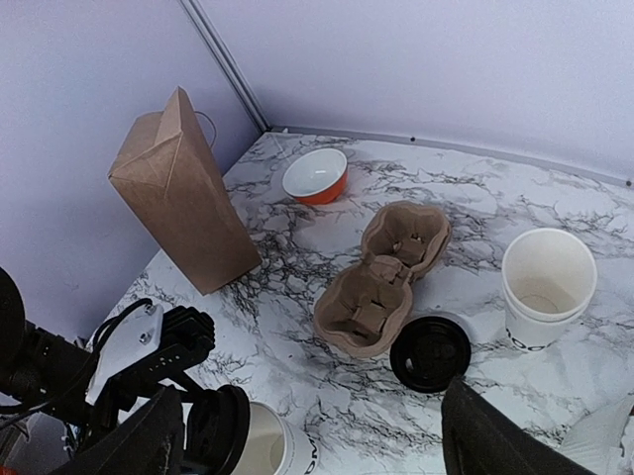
(1) Tell me the x, y, z offset in cm from the gripper's fingertips to the lid, along camera axes x right, y down, z forward.
Solution: (-7.4, 9.6, 13.2)
(2) Give the brown pulp cup carrier's coordinates in the camera frame, in cm, with axes x right, y down, z forward.
Solution: (8.4, 5.1, 38.8)
